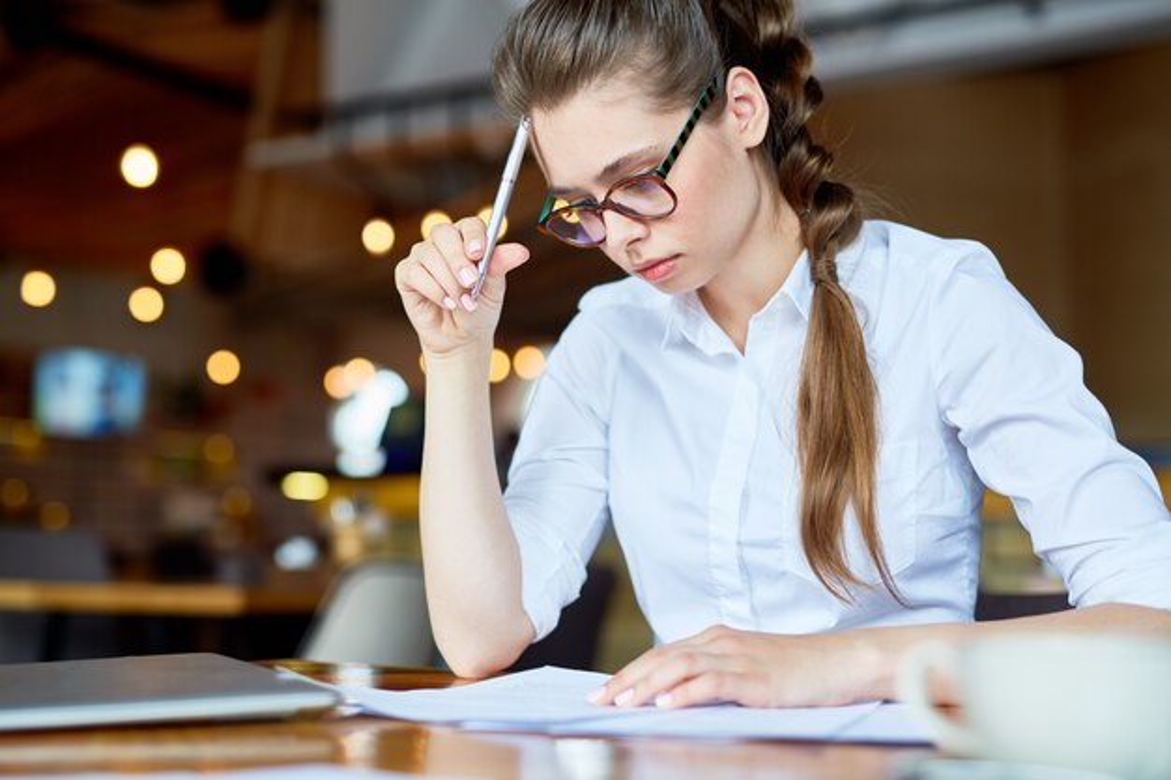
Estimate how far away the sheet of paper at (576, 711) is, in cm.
79.4
